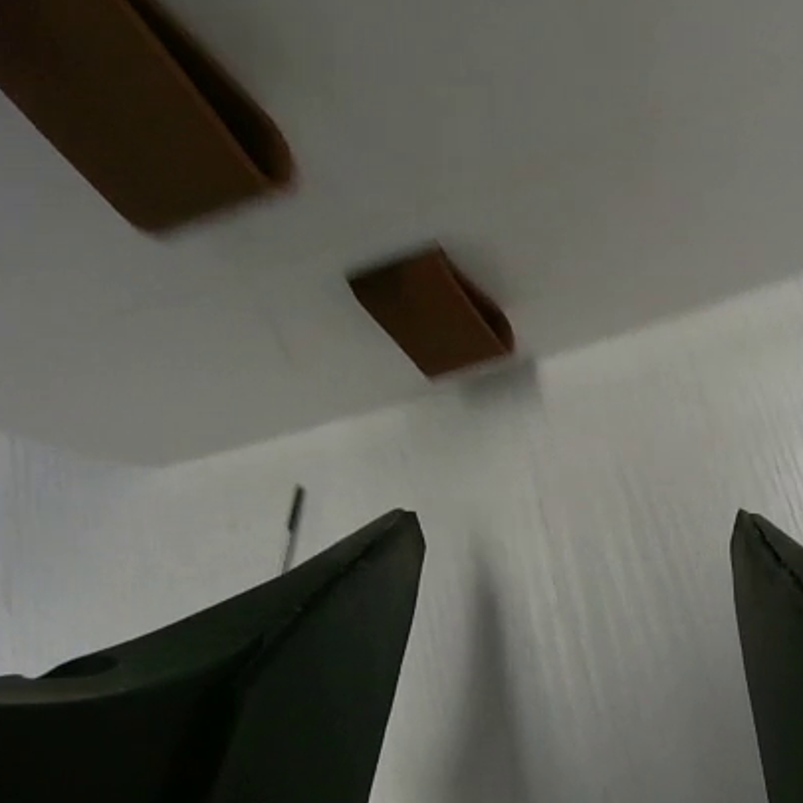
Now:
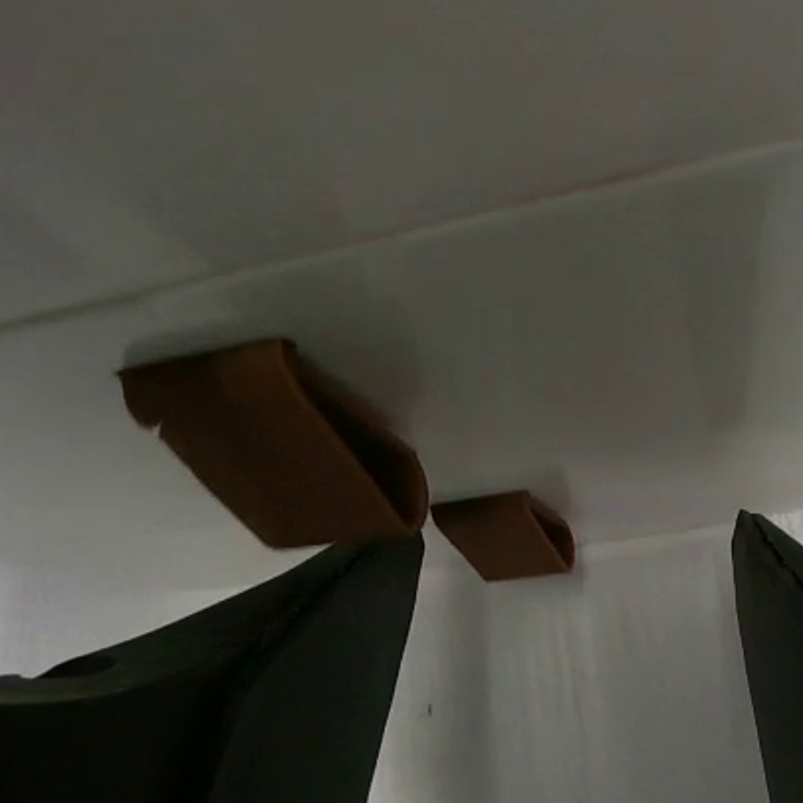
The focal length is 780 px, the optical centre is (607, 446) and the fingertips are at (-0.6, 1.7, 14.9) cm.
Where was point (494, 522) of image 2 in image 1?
[422, 297]
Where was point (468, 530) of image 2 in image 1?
[396, 313]
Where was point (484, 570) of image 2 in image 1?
[420, 359]
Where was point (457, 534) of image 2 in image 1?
[384, 317]
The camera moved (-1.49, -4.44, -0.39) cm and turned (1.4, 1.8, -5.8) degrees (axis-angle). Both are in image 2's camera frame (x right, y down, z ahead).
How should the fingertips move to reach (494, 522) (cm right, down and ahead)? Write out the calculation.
Match in image 1: (422, 297)
Lens distortion: small
With the camera's turn undone = (422, 297) rotated by (-1.4, -1.8, 5.8) degrees = (412, 296)
Parallax in y = 296 − 522 = -226 px
Pixels from centre = 296 − 446 = -150 px
Depth = (focal length × move down − pixels from centre × move ahead) / parallax = (780 × (-4.44) − (-150) × (-0.39)) / (-226) = (-3463.2 − 58.5) / (-226) = -3521.7 / (-226) = 15.6 cm
Right of the camera = (x − centre x) × depth / focal length = (494 − 607) × 15.6 / 780 = -2.3 cm
Down from the camera = (y − centre y) × depth / focal length = (522 − 446) × 15.6 / 780 = 1.5 cm
From the fingertips = (right, down, depth) − fingertips = (-2.3, 1.5, 15.6) − (-0.6, 1.7, 14.9) = (-1.7, -0.2, 0.7) cm
Between the fingers? maybe
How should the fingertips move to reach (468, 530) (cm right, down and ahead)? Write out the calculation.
Match in image 1: (396, 313)
Lens distortion: small
With the camera's turn undone = (396, 313) rotated by (-1.4, -1.8, 5.8) degrees = (384, 309)
Parallax in y = 309 − 530 = -221 px
Pixels from centre = 309 − 446 = -137 px
Depth = (focal length × move down − pixels from centre × move ahead) / parallax = (780 × (-4.44) − (-137) × (-0.39)) / (-221) = (-3463.2 − 53.43) / (-221) = -3516.63 / (-221) = 15.9 cm
Right of the camera = (x − centre x) × depth / focal length = (468 − 607) × 15.9 / 780 = -2.8 cm
Down from the camera = (y − centre y) × depth / focal length = (530 − 446) × 15.9 / 780 = 1.7 cm
From the fingertips = (right, down, depth) − fingertips = (-2.8, 1.7, 15.9) − (-0.6, 1.7, 14.9) = (-2.2, 0.0, 1.0) cm
Between the fingers? maybe
